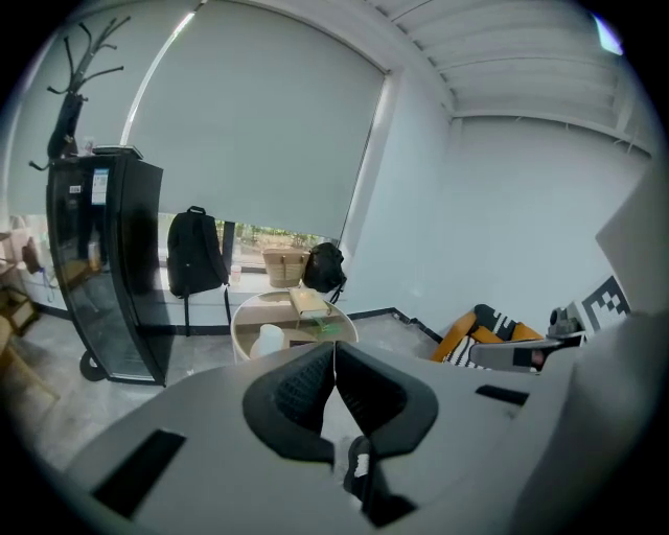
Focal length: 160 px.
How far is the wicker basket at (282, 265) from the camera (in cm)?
124.2
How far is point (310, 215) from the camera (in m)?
1.294
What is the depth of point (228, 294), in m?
0.948
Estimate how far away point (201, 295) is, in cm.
85.6
